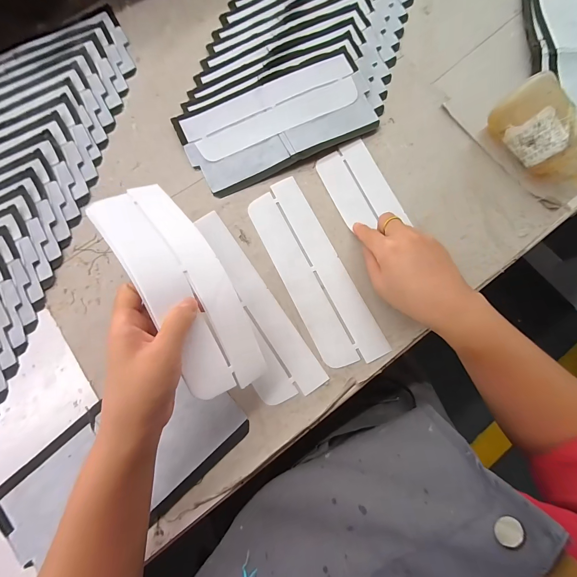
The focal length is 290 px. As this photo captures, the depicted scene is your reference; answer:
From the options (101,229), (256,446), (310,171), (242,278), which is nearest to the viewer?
(101,229)

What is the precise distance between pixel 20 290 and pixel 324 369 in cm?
35.0

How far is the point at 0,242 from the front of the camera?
327mm

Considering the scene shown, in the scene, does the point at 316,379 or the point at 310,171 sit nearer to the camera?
the point at 316,379

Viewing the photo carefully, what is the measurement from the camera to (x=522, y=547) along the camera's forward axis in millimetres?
145

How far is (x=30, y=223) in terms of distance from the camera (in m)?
0.337

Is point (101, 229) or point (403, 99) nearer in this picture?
point (101, 229)

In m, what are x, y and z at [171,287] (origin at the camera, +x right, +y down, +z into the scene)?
(-0.094, -0.001, 0.234)

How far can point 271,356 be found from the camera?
0.304 metres

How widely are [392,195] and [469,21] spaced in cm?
29.1

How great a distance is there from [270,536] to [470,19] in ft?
2.100

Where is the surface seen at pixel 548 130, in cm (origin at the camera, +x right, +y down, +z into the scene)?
(27.5, -16.8, 30.6)

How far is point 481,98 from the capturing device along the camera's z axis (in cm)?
36.9

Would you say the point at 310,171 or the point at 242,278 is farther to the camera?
the point at 310,171

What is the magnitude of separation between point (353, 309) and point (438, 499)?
6.88 inches

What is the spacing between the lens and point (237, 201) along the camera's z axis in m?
0.347

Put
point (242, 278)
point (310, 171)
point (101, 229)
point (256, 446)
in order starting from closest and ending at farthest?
point (101, 229) → point (256, 446) → point (242, 278) → point (310, 171)

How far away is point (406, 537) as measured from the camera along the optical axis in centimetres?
16.9

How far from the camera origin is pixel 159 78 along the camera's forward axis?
38.4 cm

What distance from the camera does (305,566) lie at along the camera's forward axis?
0.576 ft

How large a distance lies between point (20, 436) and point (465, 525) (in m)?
0.402

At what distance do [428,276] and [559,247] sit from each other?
4.043ft

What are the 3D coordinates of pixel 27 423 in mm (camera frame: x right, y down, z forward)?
(-272, 141, 302)
